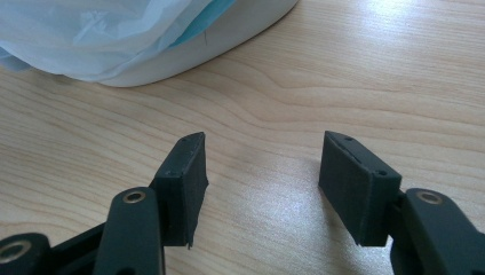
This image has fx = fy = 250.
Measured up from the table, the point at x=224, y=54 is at 0.0 inches.
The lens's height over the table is 4.2 inches.
